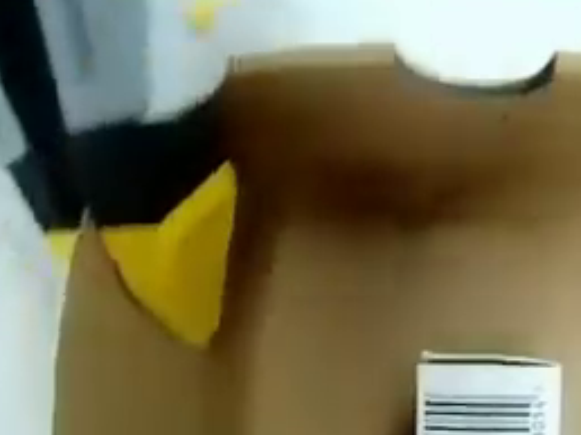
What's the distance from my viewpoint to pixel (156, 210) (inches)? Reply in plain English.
Roughly 3.6 in from the viewpoint.
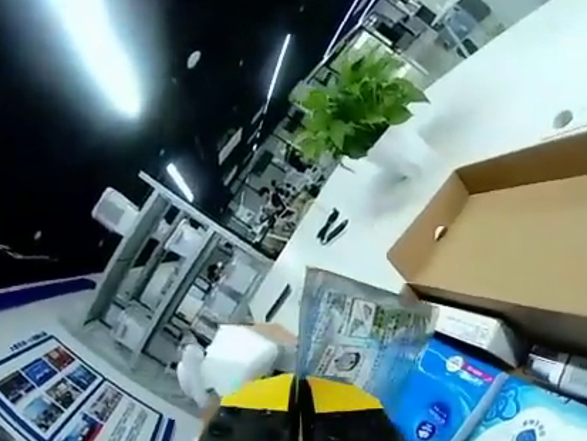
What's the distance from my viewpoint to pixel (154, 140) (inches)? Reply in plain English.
Roughly 125.5 in from the viewpoint.
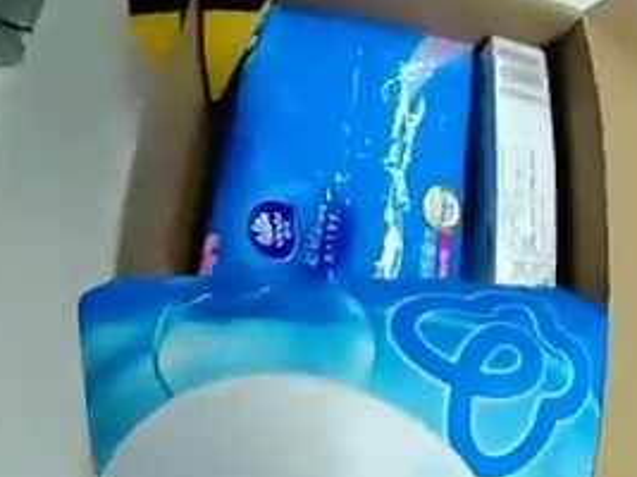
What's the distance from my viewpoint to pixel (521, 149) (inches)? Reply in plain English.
Roughly 7.4 in from the viewpoint.
